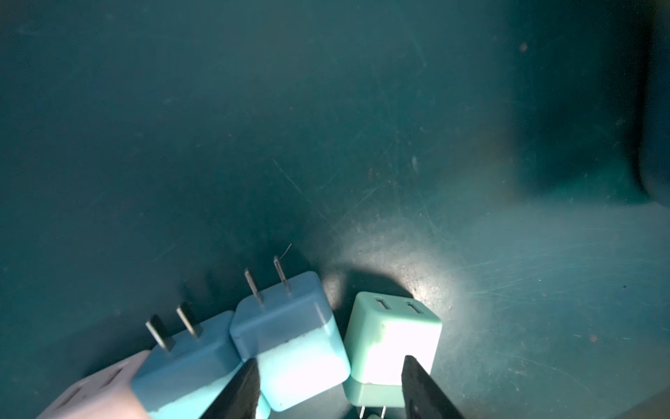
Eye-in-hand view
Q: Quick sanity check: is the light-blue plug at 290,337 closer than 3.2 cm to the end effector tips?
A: yes
